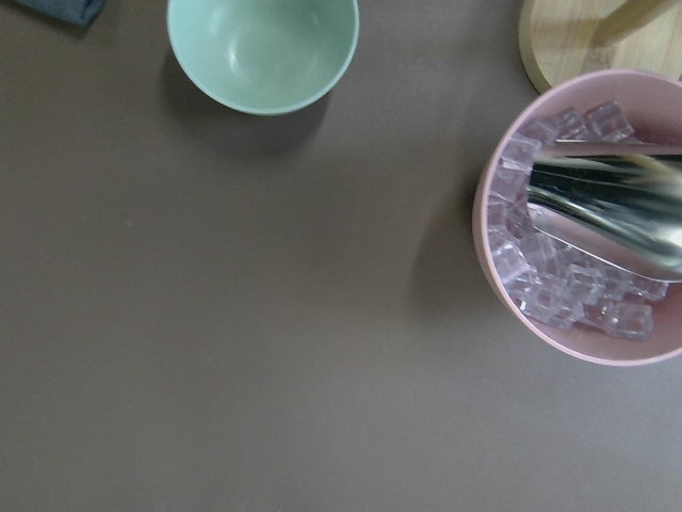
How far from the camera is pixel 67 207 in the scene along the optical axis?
391mm

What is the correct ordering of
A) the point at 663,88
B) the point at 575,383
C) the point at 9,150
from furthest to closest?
the point at 575,383
the point at 9,150
the point at 663,88

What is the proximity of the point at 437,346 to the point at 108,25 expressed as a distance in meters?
0.375

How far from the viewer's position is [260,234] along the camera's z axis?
1.322ft

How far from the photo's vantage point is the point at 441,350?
414 millimetres

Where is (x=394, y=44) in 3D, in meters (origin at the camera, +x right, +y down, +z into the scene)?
(0.044, -0.177, 0.416)

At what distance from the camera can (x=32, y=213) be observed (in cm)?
38.8

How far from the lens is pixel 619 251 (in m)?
0.348

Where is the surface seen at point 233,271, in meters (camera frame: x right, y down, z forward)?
(-0.088, 0.014, 0.400)

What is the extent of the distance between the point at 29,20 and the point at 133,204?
0.546 ft

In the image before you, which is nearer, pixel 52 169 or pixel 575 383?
pixel 52 169

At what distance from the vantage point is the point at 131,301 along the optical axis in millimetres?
393

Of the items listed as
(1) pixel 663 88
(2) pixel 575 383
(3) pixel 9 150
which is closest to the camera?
(1) pixel 663 88

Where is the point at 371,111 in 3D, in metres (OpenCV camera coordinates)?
(0.024, -0.120, 0.413)

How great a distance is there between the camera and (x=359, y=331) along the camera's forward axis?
408mm

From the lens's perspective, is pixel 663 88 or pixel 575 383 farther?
pixel 575 383

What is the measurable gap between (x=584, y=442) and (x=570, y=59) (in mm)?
327

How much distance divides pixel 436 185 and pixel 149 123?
24.0cm

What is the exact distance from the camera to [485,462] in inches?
16.34

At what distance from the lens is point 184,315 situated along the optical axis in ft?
1.301

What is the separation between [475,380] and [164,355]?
25.7 centimetres

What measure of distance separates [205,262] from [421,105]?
0.223 m
